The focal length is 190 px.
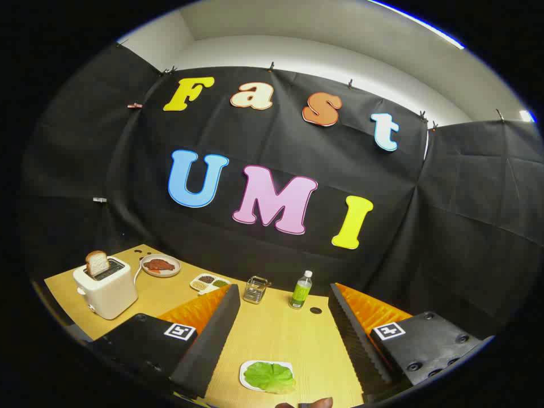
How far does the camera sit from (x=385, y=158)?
31.47 inches

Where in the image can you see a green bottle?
(300, 290)

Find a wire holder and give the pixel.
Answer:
(255,290)

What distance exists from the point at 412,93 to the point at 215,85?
130.5cm

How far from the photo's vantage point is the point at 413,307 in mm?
590

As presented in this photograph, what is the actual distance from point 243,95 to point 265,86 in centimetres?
13.1

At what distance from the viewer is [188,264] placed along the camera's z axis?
838 millimetres

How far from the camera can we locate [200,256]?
34.66 inches

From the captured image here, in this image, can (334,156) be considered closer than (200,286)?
No

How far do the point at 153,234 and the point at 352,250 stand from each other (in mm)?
1080

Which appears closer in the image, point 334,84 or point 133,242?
point 334,84

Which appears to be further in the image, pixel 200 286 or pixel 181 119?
pixel 181 119

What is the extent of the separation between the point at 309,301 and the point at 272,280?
0.227 meters

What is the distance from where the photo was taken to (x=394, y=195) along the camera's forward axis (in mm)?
803

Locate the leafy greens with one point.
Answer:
[271, 375]

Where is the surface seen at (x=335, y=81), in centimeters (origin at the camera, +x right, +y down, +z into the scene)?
(34.0, -82.1, 80.4)

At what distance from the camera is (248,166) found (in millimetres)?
850

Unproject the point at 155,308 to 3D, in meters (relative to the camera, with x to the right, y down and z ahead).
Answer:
(-0.418, 0.403, 0.446)

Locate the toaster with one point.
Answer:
(105, 287)

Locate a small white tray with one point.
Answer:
(247,371)

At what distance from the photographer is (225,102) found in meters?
0.853

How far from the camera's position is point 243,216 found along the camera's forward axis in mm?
856
